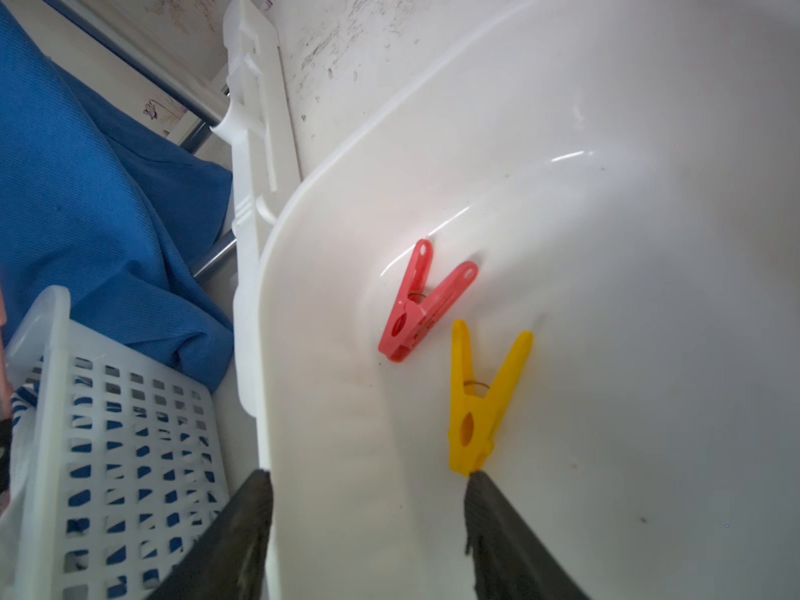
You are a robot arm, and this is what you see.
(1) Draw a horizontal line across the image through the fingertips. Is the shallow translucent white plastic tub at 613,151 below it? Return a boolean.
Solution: false
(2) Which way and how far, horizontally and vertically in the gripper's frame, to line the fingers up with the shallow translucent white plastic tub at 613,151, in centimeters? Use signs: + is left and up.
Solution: [-9.5, 7.7]
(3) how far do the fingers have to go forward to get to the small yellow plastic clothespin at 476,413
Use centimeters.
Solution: 3.4
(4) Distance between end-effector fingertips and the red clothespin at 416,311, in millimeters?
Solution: 78
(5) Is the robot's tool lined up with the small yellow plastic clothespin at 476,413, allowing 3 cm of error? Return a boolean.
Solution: false
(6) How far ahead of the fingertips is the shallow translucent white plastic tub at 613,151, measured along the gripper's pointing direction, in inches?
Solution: 3.1
